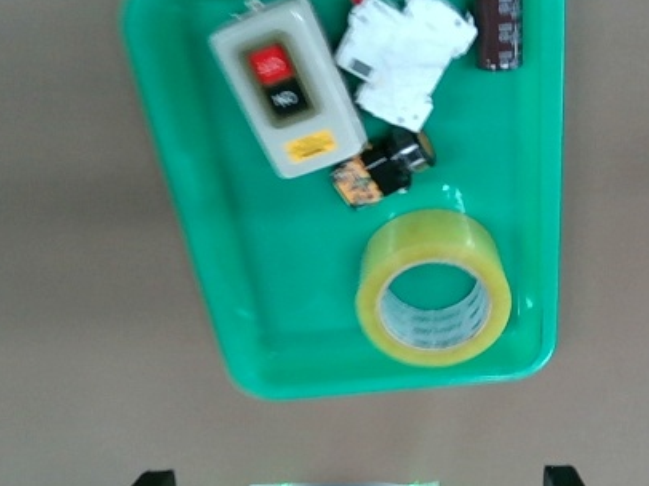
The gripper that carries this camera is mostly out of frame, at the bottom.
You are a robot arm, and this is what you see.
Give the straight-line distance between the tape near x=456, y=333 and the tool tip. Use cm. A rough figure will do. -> 31
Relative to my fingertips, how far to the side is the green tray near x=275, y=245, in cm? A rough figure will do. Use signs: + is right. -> -9
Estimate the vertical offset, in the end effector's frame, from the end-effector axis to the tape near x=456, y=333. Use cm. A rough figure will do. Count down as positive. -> 3
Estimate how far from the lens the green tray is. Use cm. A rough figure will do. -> 47
